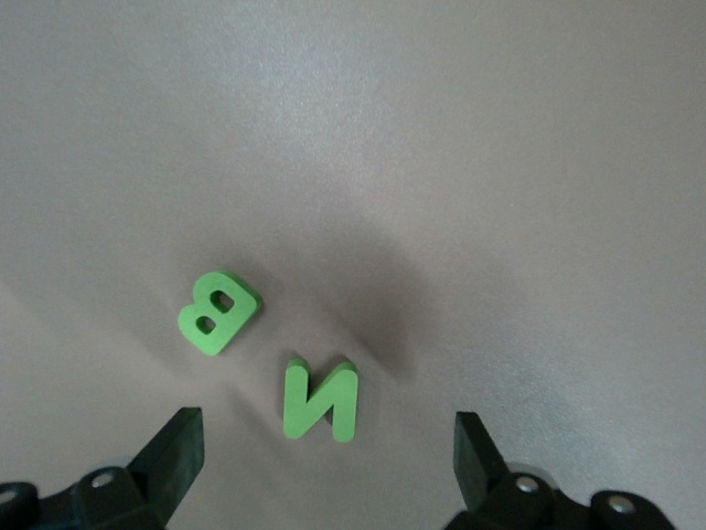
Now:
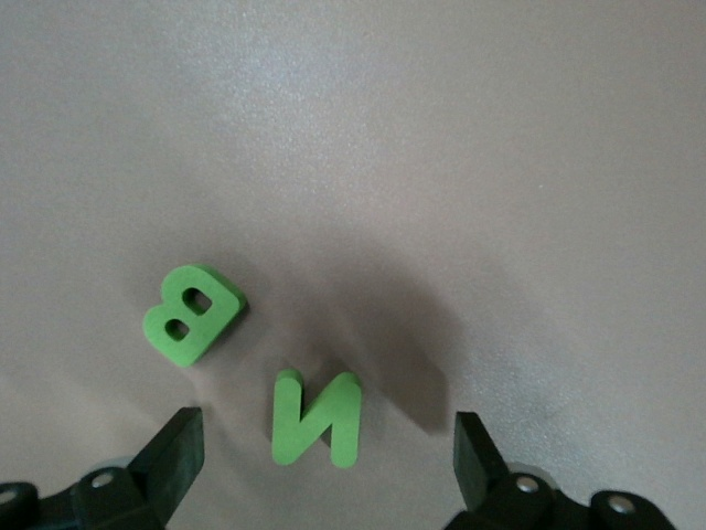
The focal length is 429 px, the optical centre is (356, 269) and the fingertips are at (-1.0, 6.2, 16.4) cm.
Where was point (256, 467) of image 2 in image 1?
[271, 440]
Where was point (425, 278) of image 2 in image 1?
[423, 275]
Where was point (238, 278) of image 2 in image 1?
[256, 282]
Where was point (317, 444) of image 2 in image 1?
[320, 422]
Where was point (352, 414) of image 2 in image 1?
[350, 397]
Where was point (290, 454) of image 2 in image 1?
[298, 430]
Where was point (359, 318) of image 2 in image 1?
[358, 316]
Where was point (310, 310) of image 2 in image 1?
[317, 309]
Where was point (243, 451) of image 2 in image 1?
[260, 426]
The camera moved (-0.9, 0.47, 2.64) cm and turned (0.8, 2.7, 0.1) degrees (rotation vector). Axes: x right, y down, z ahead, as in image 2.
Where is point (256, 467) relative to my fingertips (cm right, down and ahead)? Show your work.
In image 1: (271, 440)
Lens distortion: small
With the camera's turn undone = (271, 440) rotated by (-0.8, -2.7, -0.1) degrees = (250, 449)
Shift in y = 449 - 467 = -18 px
Pixels from centre = 449 - 269 = 180 px
Depth = (focal length * move down - pixels from centre * move ahead) / shift = (429 * 0.47 - 180 * 2.64) / (-18) = (201.63 - 475.2) / (-18) = -273.57 / (-18) = 15.2 cm
Right of the camera = (x - centre x) * depth / focal length = (256 - 356) * 15.2 / 429 = -3.5 cm
Down from the camera = (y - centre y) * depth / focal length = (467 - 269) * 15.2 / 429 = 7.0 cm
From the fingertips = (right, down, depth) - fingertips = (-3.5, 7.0, 15.2) - (-1.0, 6.2, 16.4) = (-2.5, 0.8, -1.2) cm
Would the fingertips close on that exact spot? maybe
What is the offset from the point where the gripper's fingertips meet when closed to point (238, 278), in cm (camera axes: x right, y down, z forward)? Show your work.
In image 1: (256, 282)
Lens distortion: small
With the camera's turn undone = (256, 282) rotated by (-0.8, -2.7, -0.1) degrees = (234, 288)
Shift in y = 288 - 278 = 10 px
Pixels from centre = 288 - 269 = 19 px
Depth = (focal length * move down - pixels from centre * move ahead) / shift = (429 * 0.47 - 19 * 2.64) / 10 = (201.63 - 50.16) / 10 = 151.47 / 10 = 15.1 cm
Right of the camera = (x - centre x) * depth / focal length = (238 - 356) * 15.1 / 429 = -4.2 cm
Down from the camera = (y - centre y) * depth / focal length = (278 - 269) * 15.1 / 429 = 0.3 cm
From the fingertips = (right, down, depth) - fingertips = (-4.2, 0.3, 15.1) - (-1.0, 6.2, 16.4) = (-3.2, -5.9, -1.3) cm
Would the fingertips close on that exact spot? no
